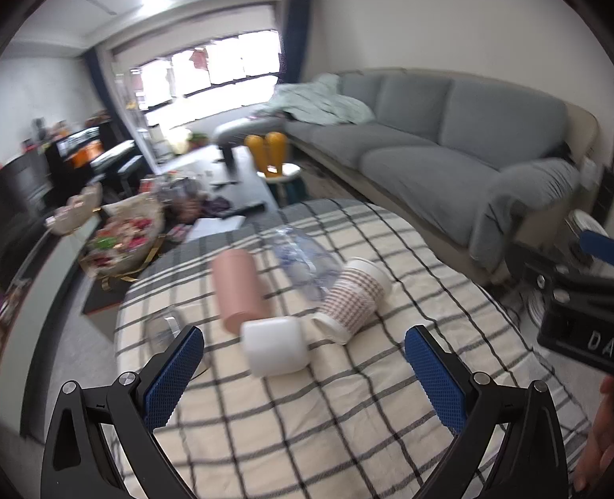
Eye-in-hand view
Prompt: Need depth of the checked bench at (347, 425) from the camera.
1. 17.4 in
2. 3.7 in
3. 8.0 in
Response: 3. 8.0 in

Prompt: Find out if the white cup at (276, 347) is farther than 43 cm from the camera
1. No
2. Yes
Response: 1. No

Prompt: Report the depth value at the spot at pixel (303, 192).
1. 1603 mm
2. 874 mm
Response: 1. 1603 mm

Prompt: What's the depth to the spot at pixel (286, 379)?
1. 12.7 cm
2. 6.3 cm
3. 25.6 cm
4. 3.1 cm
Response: 3. 25.6 cm

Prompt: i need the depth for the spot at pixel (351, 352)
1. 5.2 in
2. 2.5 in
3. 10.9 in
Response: 3. 10.9 in

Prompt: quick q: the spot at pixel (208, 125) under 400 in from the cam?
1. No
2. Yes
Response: 2. Yes

